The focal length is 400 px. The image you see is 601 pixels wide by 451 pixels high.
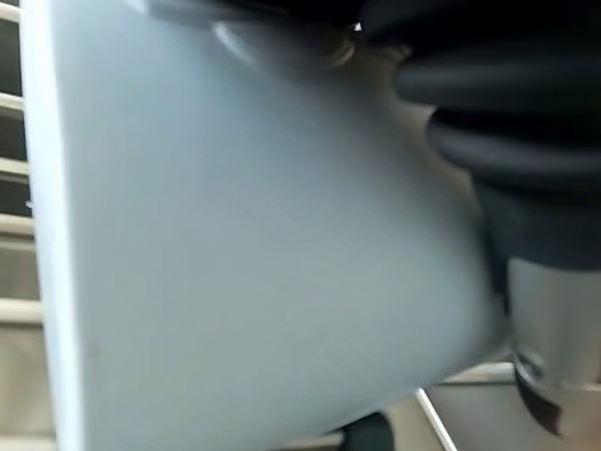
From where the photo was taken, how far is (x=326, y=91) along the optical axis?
2.64 inches

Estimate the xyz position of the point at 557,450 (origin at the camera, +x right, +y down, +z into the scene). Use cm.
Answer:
(8.2, 7.2, 12.5)

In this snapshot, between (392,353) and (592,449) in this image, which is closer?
(392,353)

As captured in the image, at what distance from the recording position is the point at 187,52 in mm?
62

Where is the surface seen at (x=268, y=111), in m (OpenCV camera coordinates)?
(-0.005, -0.018, 0.063)

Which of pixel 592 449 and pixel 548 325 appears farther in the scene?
pixel 592 449

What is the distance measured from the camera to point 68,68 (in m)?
0.06

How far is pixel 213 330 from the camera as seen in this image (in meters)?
0.06

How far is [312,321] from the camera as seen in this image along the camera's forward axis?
0.06 metres

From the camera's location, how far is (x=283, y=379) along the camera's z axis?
6.5 centimetres

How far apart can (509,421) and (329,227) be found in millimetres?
106

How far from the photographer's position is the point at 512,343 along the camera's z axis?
7.6 centimetres

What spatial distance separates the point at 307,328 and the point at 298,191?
2.2cm

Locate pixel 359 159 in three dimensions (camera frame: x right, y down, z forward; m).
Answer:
(0.010, -0.011, 0.066)

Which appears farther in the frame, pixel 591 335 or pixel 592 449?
pixel 592 449

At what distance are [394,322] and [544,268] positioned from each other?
0.082 ft

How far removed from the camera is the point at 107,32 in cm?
5.9

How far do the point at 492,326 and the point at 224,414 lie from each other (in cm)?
5.0

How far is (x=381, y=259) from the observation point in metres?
0.07

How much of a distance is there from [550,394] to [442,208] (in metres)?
0.04

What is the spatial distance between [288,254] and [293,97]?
25mm
